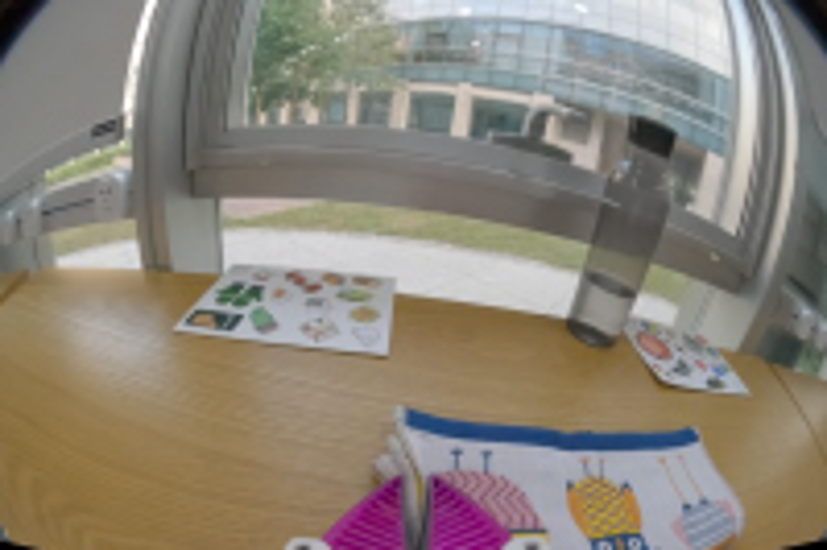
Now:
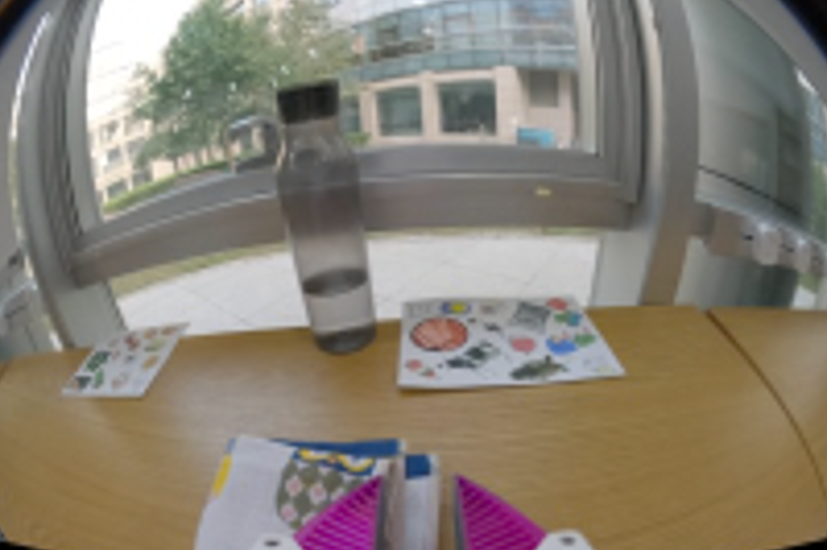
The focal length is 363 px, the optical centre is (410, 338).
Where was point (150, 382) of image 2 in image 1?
[389, 340]
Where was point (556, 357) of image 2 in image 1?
[719, 377]
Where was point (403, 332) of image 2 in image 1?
[631, 340]
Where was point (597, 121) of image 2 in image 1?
[740, 213]
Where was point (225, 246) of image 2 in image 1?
[464, 209]
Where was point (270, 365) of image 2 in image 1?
[545, 347]
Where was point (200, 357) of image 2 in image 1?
[447, 322]
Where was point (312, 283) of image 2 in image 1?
[609, 281]
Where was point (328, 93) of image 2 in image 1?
[671, 142]
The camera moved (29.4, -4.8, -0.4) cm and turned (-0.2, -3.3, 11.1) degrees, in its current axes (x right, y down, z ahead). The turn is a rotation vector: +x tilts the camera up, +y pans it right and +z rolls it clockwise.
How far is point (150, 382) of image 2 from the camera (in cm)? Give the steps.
In image 1: (389, 340)
Lens distortion: too large to triangulate
Depth by eye ~ 33.1 cm
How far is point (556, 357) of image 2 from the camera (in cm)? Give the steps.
In image 1: (719, 377)
Lens distortion: too large to triangulate
Depth by eye ~ 31.9 cm
